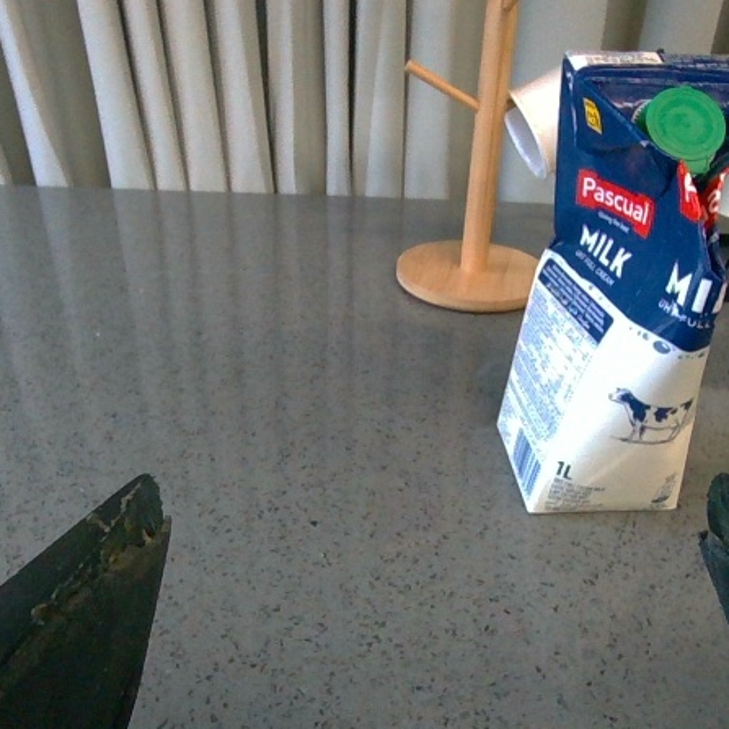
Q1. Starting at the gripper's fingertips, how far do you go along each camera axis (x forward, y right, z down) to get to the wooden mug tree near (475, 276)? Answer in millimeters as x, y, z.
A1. (422, 79, -79)

